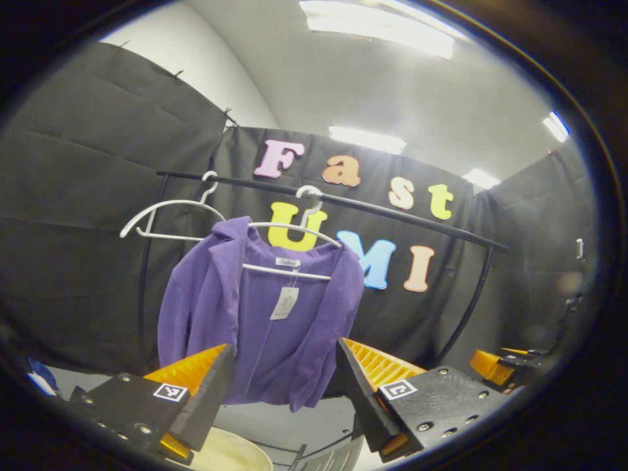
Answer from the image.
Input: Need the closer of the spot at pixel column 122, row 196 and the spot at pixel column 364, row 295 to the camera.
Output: That's the spot at pixel column 122, row 196.
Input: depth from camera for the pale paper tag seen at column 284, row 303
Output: Approximately 0.456 meters.
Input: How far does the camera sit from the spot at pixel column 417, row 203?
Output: Looks like 1.172 meters.
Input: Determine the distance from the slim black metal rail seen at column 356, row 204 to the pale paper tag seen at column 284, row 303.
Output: Roughly 0.296 meters in a straight line.
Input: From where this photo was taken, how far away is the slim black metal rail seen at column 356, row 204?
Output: Depth: 0.422 meters.
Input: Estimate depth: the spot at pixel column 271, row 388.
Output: Somewhere near 0.462 meters.
